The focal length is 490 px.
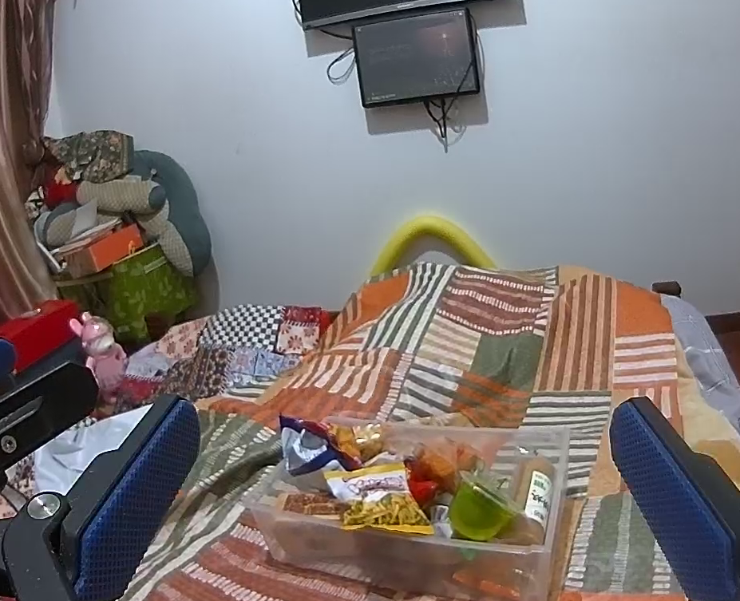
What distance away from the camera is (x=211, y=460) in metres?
0.52

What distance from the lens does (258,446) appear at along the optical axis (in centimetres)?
53.0

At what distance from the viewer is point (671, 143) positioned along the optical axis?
4.516ft

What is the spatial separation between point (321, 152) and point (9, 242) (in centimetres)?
127.7

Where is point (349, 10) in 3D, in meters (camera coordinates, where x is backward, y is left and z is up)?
(-1.412, 0.080, 0.938)

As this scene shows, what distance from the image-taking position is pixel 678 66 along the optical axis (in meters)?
1.26

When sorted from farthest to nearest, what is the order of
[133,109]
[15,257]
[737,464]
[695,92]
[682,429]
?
1. [133,109]
2. [15,257]
3. [695,92]
4. [682,429]
5. [737,464]

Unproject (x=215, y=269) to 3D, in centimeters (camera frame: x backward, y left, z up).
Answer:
(-199.9, 64.9, 12.4)

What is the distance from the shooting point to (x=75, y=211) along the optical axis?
157.2cm

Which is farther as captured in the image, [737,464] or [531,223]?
[531,223]

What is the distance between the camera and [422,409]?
691 mm

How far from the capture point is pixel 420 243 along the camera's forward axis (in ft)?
5.65

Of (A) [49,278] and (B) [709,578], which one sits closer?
(B) [709,578]

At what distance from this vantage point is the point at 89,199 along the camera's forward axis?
5.564ft

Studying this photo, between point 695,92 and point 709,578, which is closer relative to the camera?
point 709,578

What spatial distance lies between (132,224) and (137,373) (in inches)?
30.92

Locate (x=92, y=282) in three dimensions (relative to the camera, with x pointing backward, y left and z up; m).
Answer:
(-1.573, 0.994, 0.050)

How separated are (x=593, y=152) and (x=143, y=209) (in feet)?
5.34

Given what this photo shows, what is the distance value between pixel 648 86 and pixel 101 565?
174.6cm

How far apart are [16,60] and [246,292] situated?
152.5 cm

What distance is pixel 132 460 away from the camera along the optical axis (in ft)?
0.29

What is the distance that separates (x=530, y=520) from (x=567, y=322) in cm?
52.1

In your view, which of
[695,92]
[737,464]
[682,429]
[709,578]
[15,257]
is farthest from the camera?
[15,257]
